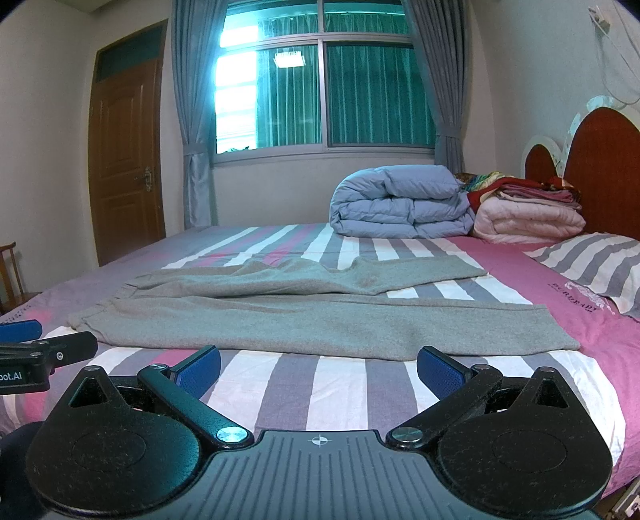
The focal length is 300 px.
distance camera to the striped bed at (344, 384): 314 mm
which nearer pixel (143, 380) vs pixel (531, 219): pixel (143, 380)
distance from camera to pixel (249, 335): 416 mm
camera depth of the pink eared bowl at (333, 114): no pink eared bowl in view
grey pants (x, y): (304, 320)
